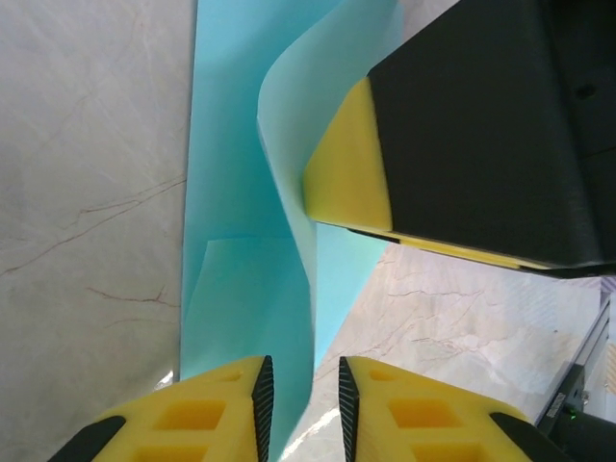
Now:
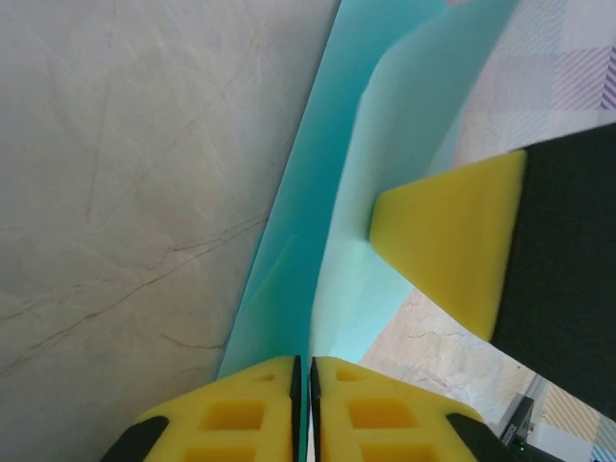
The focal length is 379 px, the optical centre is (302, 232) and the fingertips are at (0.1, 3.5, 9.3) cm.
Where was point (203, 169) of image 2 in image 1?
[104, 139]
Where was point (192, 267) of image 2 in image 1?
[109, 226]
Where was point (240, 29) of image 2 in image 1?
[119, 12]
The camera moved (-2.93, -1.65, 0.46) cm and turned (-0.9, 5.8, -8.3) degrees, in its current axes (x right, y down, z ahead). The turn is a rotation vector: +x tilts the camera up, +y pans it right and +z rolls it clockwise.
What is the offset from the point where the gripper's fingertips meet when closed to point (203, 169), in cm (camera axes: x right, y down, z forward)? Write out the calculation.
Match in image 1: (104, 139)
Lens distortion: small
Without the rotation = (104, 139) rotated by (0.9, -5.8, 8.3) degrees = (69, 95)
Shift in x = 69 - 203 = -134 px
Pixels from centre = 69 - 302 = -233 px
Depth = (focal length × move right - pixels from centre × move ahead) / shift = (379 × (-2.93) - (-233) × 0.46) / (-134) = (-1110.47 - (-107.18)) / (-134) = -1003.29 / (-134) = 7.5 cm
Right of the camera = (x - centre x) × depth / focal length = (203 - 302) × 7.5 / 379 = -2.0 cm
Down from the camera = (y - centre y) × depth / focal length = (169 - 232) × 7.5 / 379 = -1.2 cm
From the fingertips = (right, down, depth) - fingertips = (-2.0, -1.2, 7.5) - (0.1, 3.5, 9.3) = (-2.1, -4.7, -1.8) cm
Would closing now pinch that exact spot? no
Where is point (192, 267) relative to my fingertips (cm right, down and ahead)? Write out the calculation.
Match in image 1: (109, 226)
Lens distortion: small
Without the rotation = (109, 226) rotated by (0.9, -5.8, 8.3) degrees = (61, 187)
Shift in x = 61 - 192 = -131 px
Pixels from centre = 61 - 302 = -241 px
Depth = (focal length × move right - pixels from centre × move ahead) / shift = (379 × (-2.93) - (-241) × 0.46) / (-131) = (-1110.47 - (-110.86)) / (-131) = -999.61 / (-131) = 7.6 cm
Right of the camera = (x - centre x) × depth / focal length = (192 - 302) × 7.6 / 379 = -2.2 cm
Down from the camera = (y - centre y) × depth / focal length = (267 - 232) × 7.6 / 379 = 0.7 cm
From the fingertips = (right, down, depth) - fingertips = (-2.2, 0.7, 7.6) - (0.1, 3.5, 9.3) = (-2.3, -2.8, -1.7) cm
Would closing now pinch that exact spot? no
